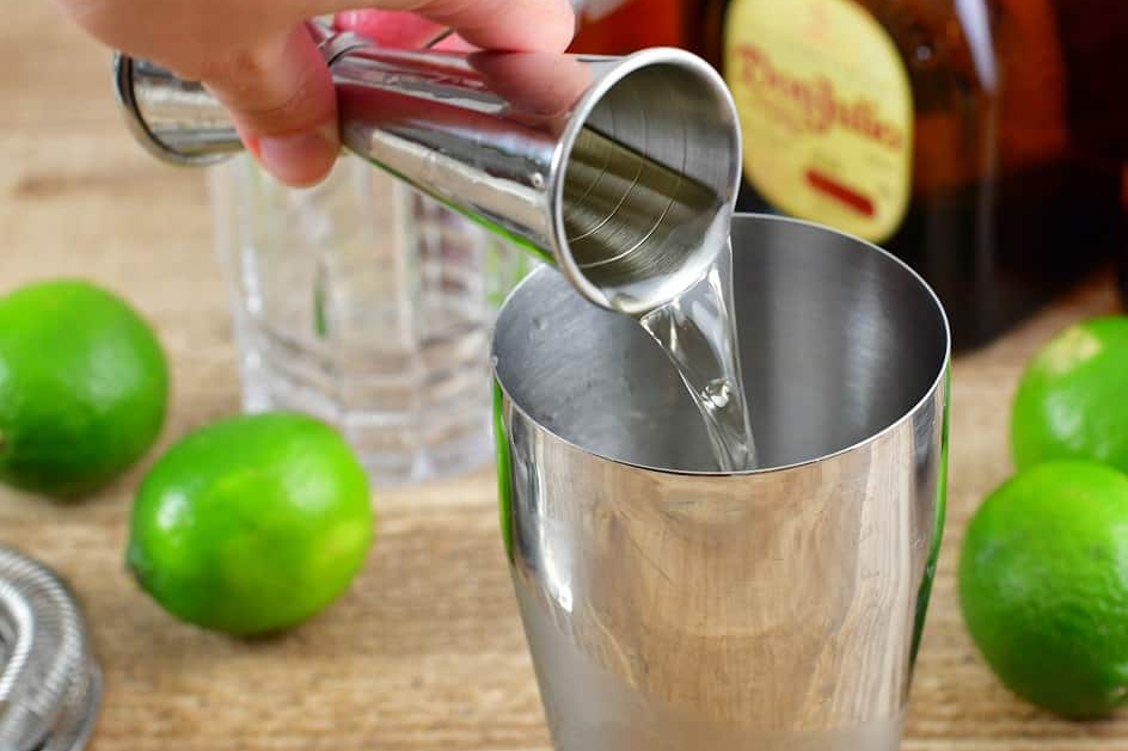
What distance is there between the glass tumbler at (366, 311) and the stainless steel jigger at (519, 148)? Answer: around 255 millimeters
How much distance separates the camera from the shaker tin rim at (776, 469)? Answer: around 459 millimeters
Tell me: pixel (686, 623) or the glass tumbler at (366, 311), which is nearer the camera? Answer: pixel (686, 623)
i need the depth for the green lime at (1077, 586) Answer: around 554 millimeters
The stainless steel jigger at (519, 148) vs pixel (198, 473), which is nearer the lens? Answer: the stainless steel jigger at (519, 148)
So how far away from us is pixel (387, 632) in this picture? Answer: around 618 millimeters
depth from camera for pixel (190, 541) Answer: around 583 millimeters
